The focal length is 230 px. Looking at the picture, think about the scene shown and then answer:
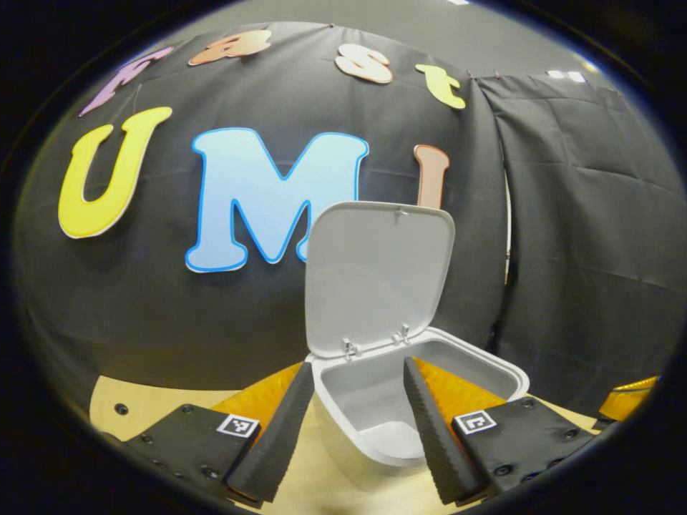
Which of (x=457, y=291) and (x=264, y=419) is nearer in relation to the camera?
(x=264, y=419)

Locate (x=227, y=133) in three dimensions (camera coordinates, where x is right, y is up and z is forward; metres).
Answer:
(-0.240, 0.289, 0.361)

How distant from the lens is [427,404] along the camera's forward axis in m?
0.080

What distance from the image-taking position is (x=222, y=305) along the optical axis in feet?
1.347

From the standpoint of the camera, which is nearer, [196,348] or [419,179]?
[196,348]

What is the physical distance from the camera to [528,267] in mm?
552

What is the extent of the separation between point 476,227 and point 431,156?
0.286m

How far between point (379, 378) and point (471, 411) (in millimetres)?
262

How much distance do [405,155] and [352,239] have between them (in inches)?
17.93

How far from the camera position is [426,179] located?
544 millimetres

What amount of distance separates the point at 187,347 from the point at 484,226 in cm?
90.4

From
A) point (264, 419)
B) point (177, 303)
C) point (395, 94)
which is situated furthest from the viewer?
point (395, 94)

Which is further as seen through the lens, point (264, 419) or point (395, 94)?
point (395, 94)

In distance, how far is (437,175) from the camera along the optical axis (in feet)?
1.829

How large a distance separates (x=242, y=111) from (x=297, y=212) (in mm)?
300

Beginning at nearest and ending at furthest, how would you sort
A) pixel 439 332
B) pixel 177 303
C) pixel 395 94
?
1. pixel 439 332
2. pixel 177 303
3. pixel 395 94

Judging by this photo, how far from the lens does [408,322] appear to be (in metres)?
0.293

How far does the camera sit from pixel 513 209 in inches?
23.01

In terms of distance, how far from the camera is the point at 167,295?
0.354m

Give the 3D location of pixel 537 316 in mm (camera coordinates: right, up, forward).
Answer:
(601, -207, 502)

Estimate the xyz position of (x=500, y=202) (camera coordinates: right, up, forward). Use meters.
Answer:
(0.514, 0.213, 0.607)

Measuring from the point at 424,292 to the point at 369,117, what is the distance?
50.6 centimetres

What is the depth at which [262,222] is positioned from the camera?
0.423 meters
